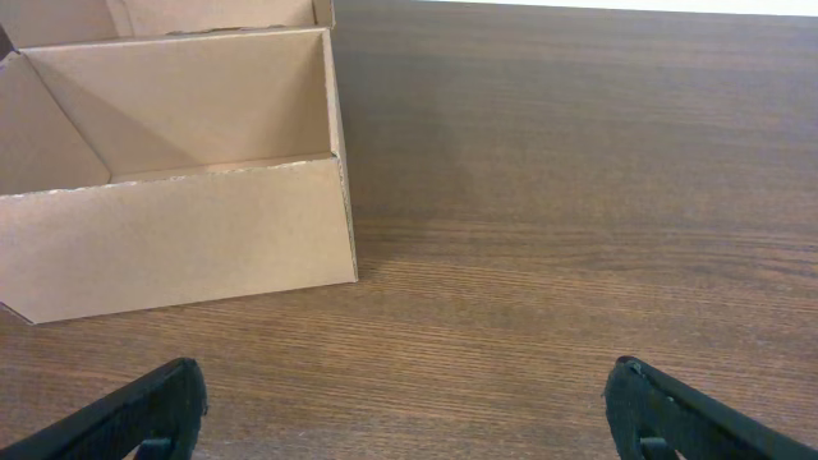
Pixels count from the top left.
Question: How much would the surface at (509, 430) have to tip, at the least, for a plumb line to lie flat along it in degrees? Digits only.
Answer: 90

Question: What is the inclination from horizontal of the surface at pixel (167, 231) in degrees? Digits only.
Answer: 89

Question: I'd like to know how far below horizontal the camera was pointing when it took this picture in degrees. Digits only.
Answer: 50

